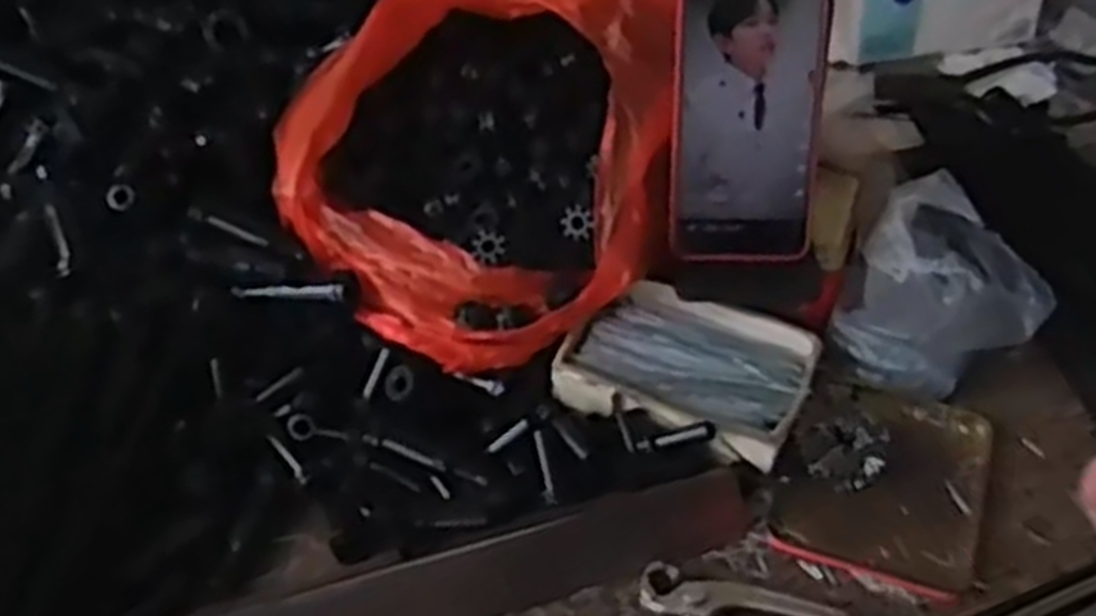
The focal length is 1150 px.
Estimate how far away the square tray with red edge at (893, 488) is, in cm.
59.2
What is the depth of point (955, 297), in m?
0.622
